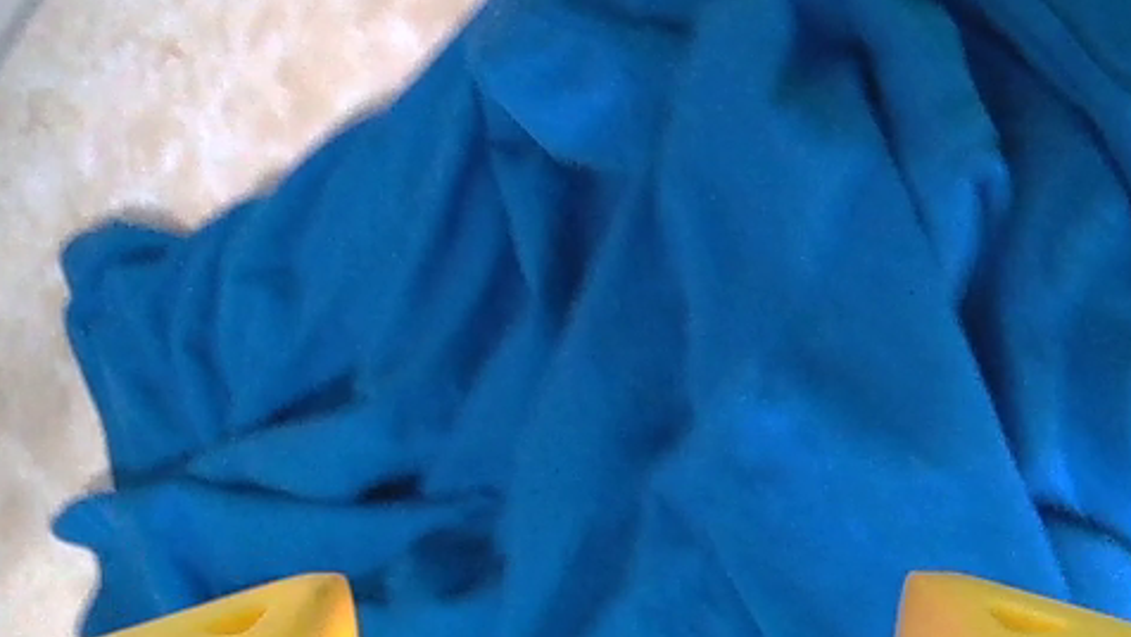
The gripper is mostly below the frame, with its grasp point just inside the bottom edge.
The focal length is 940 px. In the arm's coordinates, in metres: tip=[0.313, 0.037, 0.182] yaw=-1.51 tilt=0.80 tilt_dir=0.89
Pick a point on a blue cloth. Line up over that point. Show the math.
Blue cloth: pixel (771, 274)
Going straight down, the gripper lands at: (990, 460)
Offset right in the picture ≈ -0.050 m
Offset up in the picture ≈ 0.040 m
Picture right, in the arm's axes = (cos(yaw), sin(yaw)) = (cos(-1.51), sin(-1.51)) = (0.061, -0.998)
Picture up, in the arm's axes = (-sin(yaw), cos(yaw)) = (0.998, 0.061)
Move = offset right * picture right + offset up * picture up = -0.050 * (0.061, -0.998) + 0.040 * (0.998, 0.061) = (0.037, 0.052) m
Target = tip + move = (0.313, 0.037) + (0.037, 0.052) = (0.350, 0.089) m
Distance to move = sqrt(0.037^2 + 0.052^2) = 0.064 m
Already lined up (within 0.02 m)? 0.064 >= 0.02, so no
